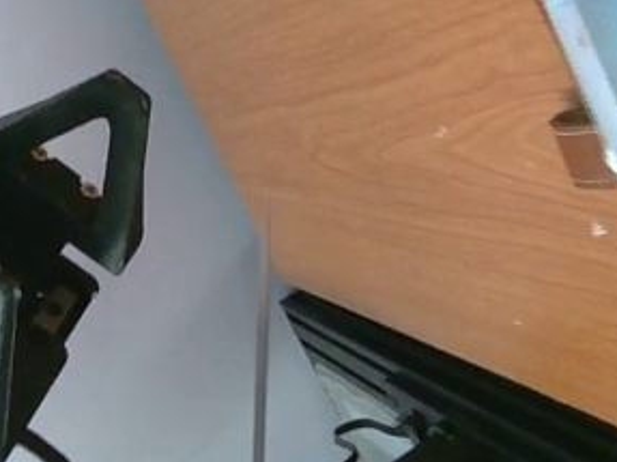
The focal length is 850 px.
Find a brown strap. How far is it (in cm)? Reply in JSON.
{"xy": [577, 134], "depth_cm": 24.6}
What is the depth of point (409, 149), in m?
0.376
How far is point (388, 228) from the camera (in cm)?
44.9
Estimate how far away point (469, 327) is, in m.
0.423
